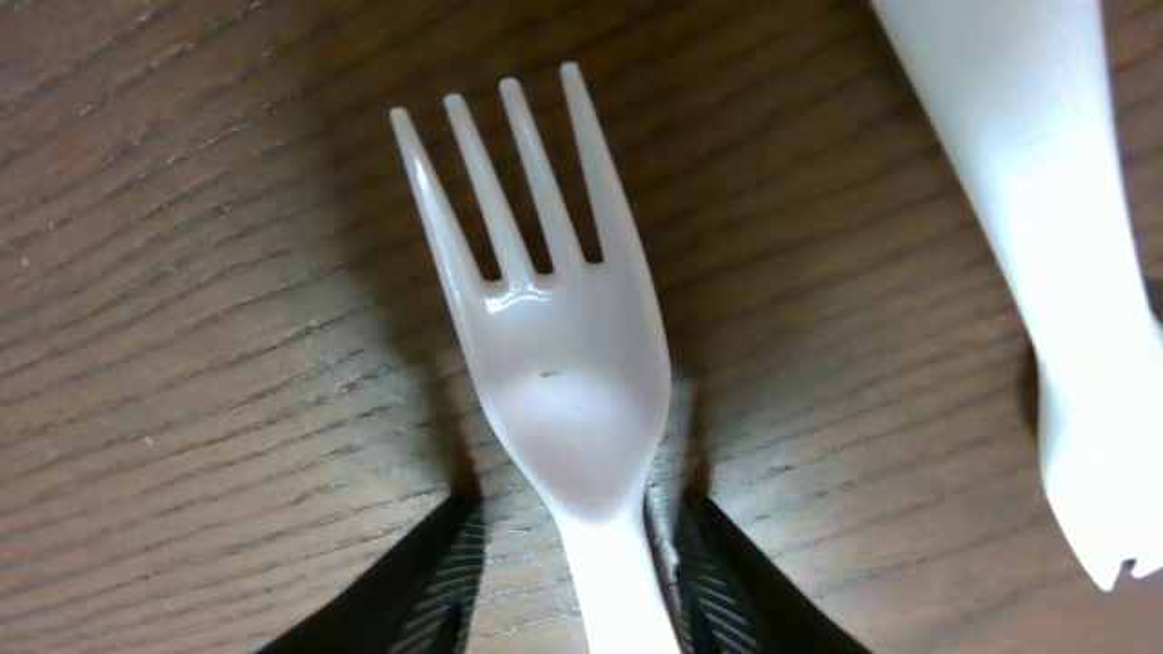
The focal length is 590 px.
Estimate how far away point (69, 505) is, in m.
0.096
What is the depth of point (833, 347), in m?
0.078
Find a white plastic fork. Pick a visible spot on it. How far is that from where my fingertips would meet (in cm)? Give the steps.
Where the fingertips would meet: pixel (574, 541), depth ≈ 9.5 cm
White plastic fork: pixel (564, 338), depth ≈ 7.4 cm
Ahead = object depth - fingertip depth = 7.4 - 9.5 = -2.1 cm
Right of the fingertips ≈ -0.1 cm
Down from the fingertips ≈ -3.3 cm
Total distance = sqrt(ahead^2 + right^2 + down^2) = sqrt((-2.1)^2 + (-0.1)^2 + (-3.3)^2) = 3.9 cm
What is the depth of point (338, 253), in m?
0.073
